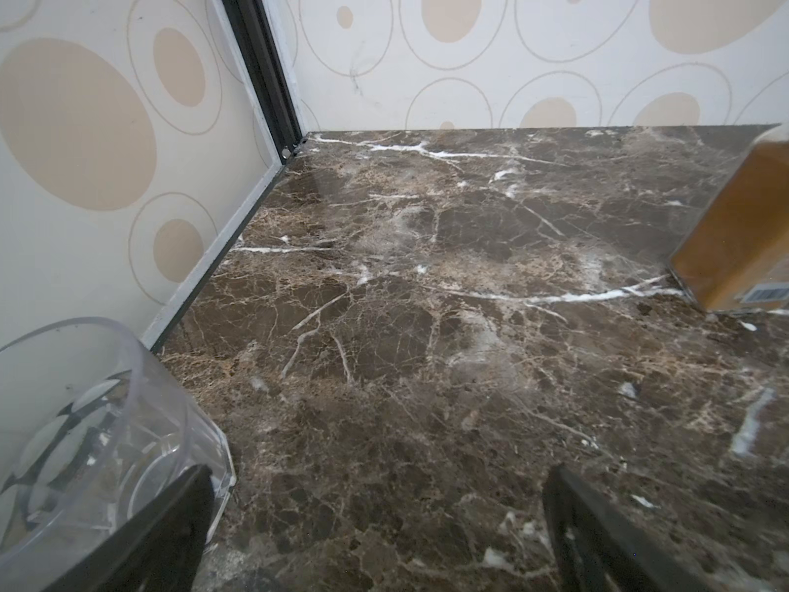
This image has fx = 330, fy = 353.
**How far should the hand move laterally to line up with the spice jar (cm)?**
18.1 cm to the right, roughly.

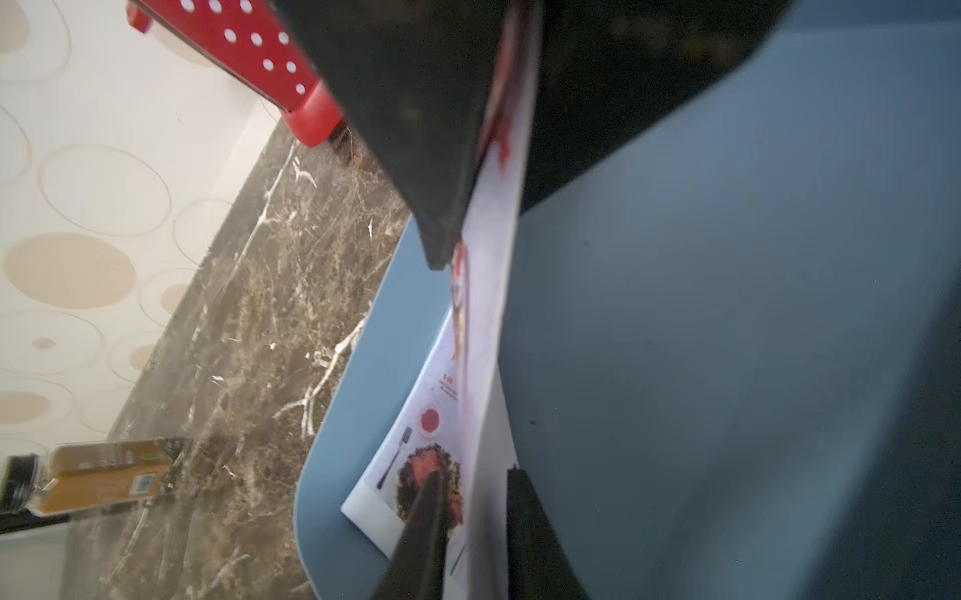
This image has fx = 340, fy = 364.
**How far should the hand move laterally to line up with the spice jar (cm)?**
34.5 cm to the left, roughly.

